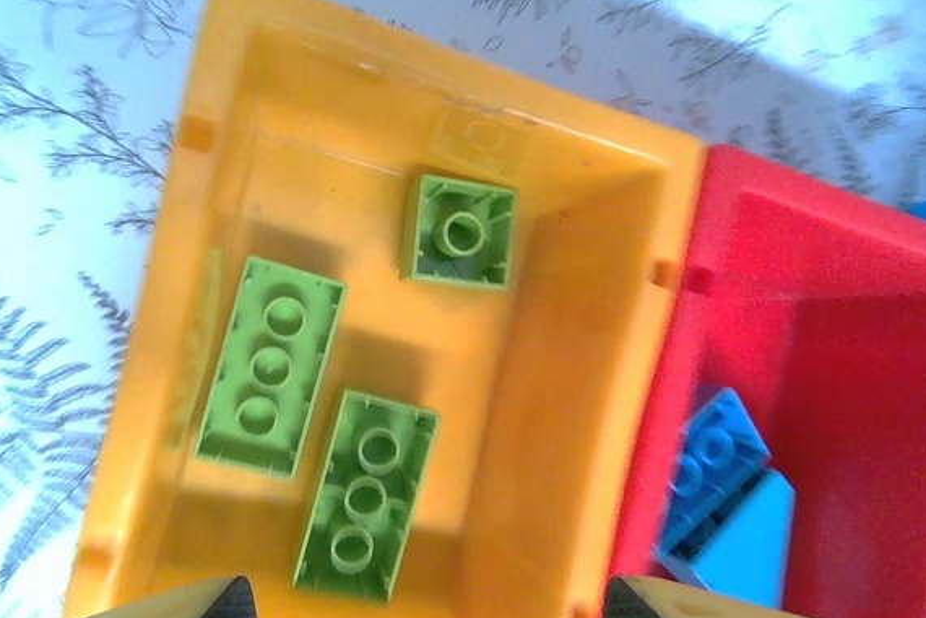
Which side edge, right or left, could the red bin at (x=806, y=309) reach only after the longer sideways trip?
Left.
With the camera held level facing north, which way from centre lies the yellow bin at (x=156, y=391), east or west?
West.
